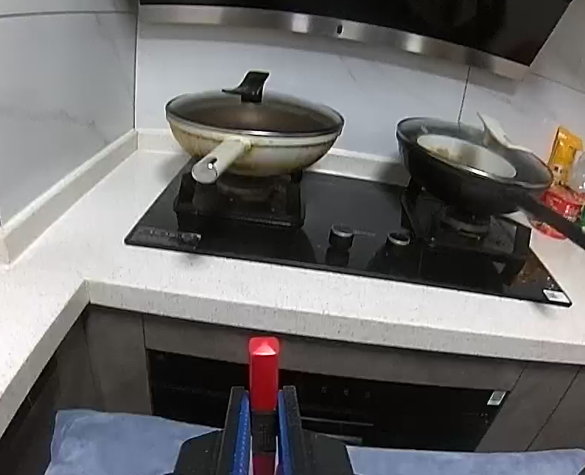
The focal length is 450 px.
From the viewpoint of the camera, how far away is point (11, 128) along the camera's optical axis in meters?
0.56

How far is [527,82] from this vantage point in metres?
0.99

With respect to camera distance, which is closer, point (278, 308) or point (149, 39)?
point (278, 308)

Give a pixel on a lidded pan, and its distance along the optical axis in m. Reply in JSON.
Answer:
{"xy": [255, 128], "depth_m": 0.730}

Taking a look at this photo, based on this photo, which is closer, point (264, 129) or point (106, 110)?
point (264, 129)

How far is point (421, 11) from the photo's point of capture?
2.770ft

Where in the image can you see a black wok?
(476, 165)

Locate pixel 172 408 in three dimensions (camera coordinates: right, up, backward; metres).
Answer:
(-0.204, -0.289, -0.713)

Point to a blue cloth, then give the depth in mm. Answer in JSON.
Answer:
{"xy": [115, 459], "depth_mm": 397}

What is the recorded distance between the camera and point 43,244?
63.8cm

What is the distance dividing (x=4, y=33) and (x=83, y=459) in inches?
21.75

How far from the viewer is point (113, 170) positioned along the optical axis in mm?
949

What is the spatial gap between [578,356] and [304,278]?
466mm

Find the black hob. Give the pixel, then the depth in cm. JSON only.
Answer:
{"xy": [336, 238], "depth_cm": 71.2}

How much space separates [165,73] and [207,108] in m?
0.36

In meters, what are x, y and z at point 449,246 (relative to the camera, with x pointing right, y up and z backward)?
(0.289, -0.012, -0.799)

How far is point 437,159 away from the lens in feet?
2.45

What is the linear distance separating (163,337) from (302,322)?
0.21m

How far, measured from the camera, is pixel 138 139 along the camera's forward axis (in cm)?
108.9

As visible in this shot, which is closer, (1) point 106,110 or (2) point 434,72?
(1) point 106,110

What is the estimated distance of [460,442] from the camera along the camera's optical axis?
0.72m
